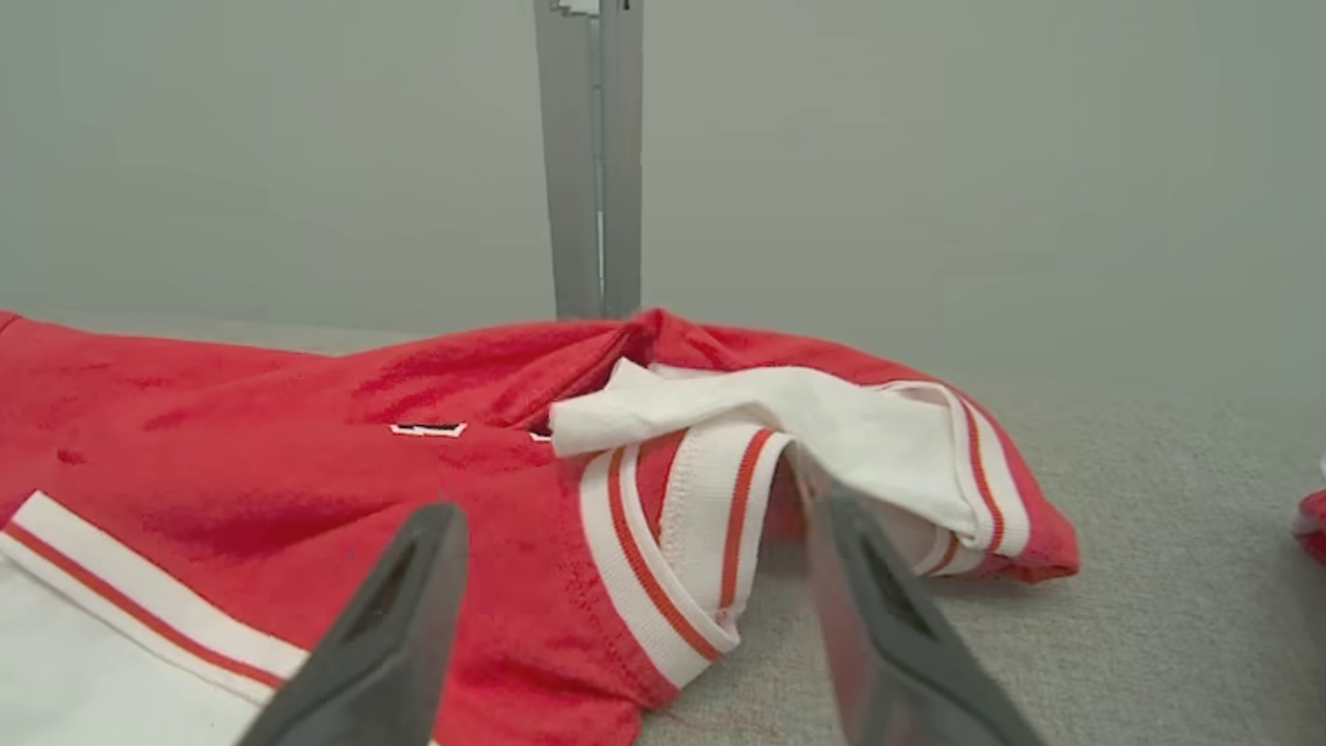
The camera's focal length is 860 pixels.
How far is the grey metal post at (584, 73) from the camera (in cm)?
61.8
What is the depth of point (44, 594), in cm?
21.7
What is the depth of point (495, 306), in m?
0.73
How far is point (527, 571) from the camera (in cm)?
21.1
